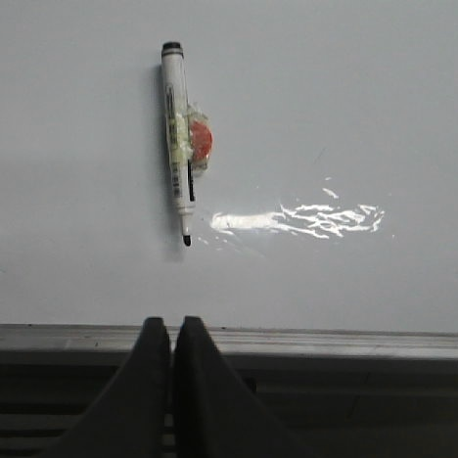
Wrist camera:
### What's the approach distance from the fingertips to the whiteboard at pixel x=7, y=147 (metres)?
approx. 0.239 m

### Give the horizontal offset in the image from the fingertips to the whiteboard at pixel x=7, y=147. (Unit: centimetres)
11.2 cm left

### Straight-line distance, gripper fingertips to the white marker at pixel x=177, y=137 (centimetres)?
approx. 21.5 cm

